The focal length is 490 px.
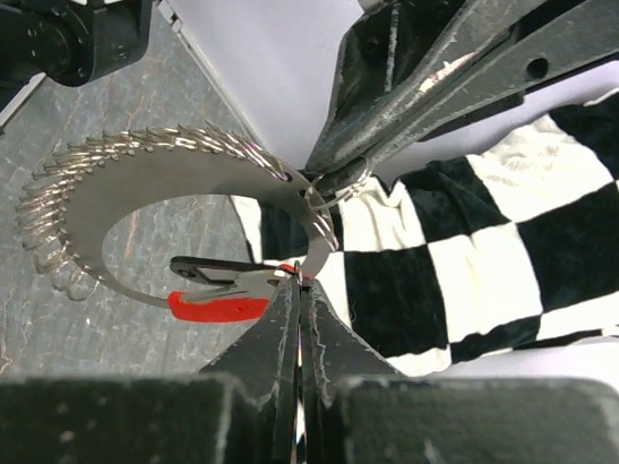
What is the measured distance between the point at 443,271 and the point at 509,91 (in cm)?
53.5

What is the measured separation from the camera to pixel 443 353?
0.716 meters

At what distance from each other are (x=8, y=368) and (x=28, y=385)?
1.431 ft

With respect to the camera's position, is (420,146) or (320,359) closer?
(320,359)

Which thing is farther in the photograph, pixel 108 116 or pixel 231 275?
pixel 108 116

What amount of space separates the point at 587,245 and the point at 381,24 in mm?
603

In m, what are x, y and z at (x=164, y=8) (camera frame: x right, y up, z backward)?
(-0.189, 0.291, -0.633)

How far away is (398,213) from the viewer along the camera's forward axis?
2.299 feet

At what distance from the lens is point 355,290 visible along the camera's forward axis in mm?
681

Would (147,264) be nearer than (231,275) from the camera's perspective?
No

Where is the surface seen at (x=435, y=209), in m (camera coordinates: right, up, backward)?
(0.179, 0.031, -0.698)

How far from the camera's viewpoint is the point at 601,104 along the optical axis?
657mm

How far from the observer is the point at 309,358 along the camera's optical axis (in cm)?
8.8

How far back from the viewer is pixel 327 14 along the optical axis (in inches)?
25.50

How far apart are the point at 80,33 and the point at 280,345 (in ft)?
1.049

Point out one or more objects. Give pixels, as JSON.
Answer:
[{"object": "key", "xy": [218, 266]}, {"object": "keyring", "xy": [156, 175]}]

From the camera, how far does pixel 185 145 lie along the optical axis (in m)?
0.147

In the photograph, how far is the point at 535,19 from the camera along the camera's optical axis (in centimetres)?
15.8
